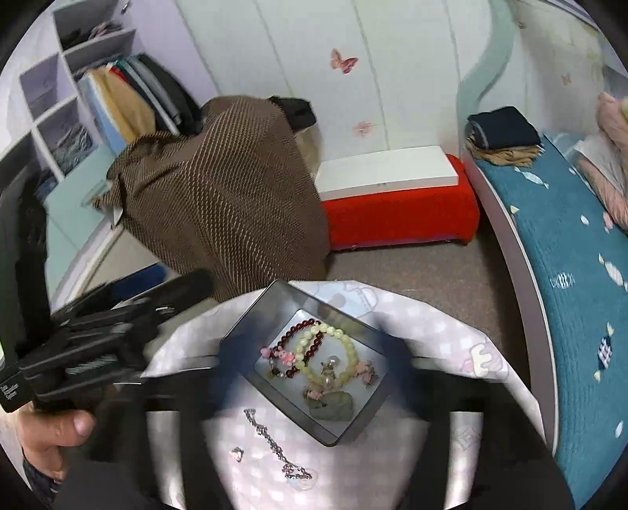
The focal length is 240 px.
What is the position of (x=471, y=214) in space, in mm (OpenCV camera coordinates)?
(687, -177, 895)

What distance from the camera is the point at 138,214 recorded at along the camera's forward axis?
2.119ft

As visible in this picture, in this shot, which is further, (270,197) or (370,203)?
(370,203)

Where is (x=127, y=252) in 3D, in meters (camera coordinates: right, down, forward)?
(-0.662, -0.009, 0.680)

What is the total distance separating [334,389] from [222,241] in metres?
0.502

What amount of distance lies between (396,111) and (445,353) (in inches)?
43.34

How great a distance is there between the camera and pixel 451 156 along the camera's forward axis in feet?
3.337

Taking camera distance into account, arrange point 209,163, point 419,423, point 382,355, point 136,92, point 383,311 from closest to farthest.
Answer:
point 419,423 → point 382,355 → point 383,311 → point 209,163 → point 136,92

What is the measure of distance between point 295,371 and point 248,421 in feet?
0.260

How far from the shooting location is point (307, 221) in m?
0.912

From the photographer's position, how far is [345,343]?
0.766 ft

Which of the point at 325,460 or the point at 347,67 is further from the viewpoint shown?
the point at 347,67

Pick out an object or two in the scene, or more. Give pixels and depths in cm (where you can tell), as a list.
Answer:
- small charm (236,453): 18.4 cm
- wardrobe shelves (57,98)
- silver chain (274,444)

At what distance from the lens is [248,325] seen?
0.231 m

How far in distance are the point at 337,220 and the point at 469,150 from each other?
70.5 cm

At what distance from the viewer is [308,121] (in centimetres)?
93.3

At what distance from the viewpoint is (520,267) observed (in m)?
0.530

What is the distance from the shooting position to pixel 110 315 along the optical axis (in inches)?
2.98
